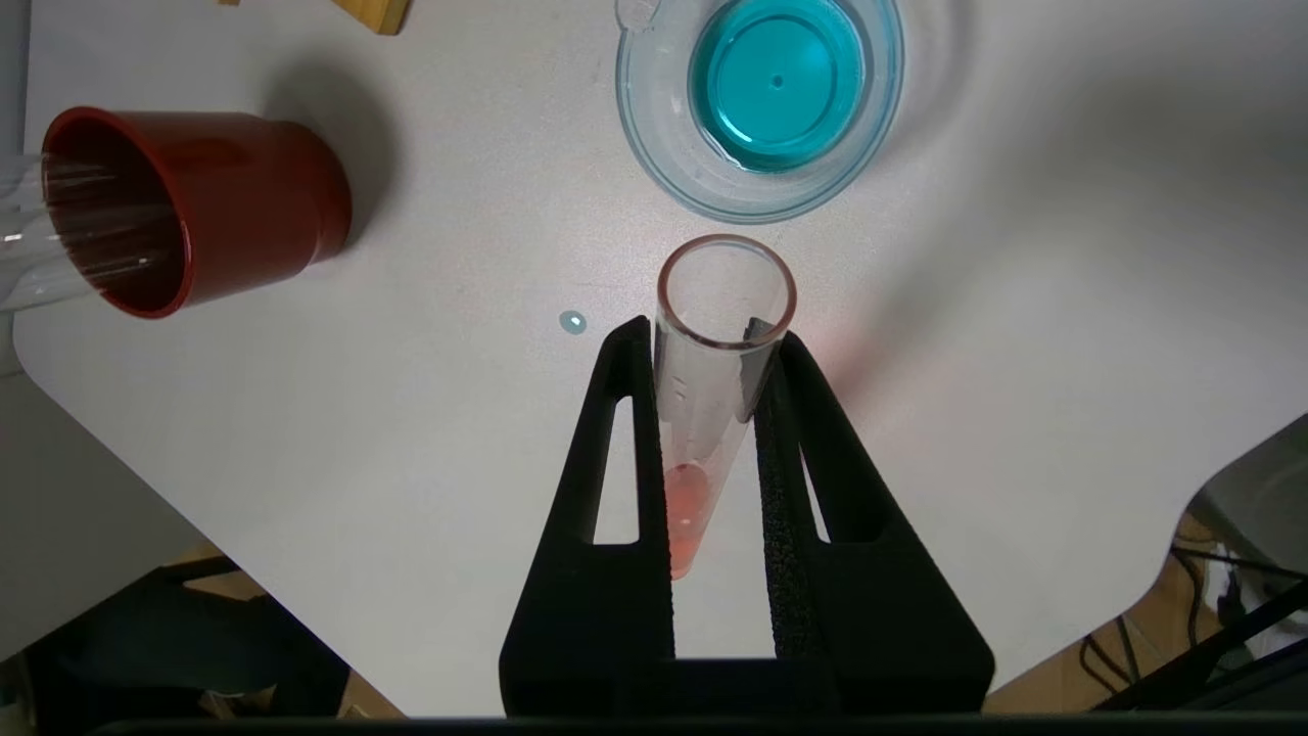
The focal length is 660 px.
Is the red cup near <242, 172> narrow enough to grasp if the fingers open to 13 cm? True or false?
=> true
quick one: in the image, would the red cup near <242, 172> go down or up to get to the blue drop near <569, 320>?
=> down
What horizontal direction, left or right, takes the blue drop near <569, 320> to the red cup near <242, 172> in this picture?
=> left
